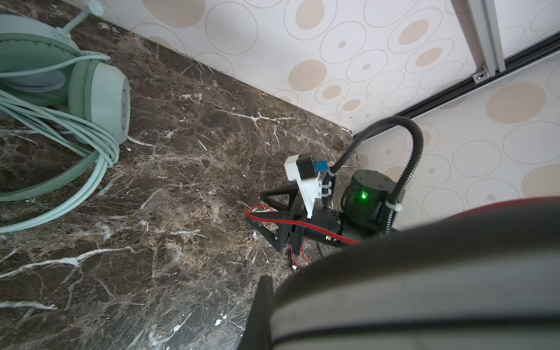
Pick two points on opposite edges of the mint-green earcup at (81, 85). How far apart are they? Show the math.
Physical span ~ 6.3 cm
Edges: (77, 116), (86, 60)
Apparent span = sqrt((86 - 77)**2 + (116 - 60)**2) = 57 px
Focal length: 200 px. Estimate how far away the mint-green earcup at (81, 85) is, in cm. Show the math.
Depth = focal length * physical span / apparent span = 200 * 6.3 / 57 = 22.1 cm
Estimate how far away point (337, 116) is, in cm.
72.7
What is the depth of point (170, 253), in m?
0.308
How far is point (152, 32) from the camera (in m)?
0.378
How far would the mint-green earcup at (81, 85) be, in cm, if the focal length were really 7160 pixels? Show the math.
Depth = focal length * physical span / apparent span = 7160 * 6.3 / 57 = 791.4 cm
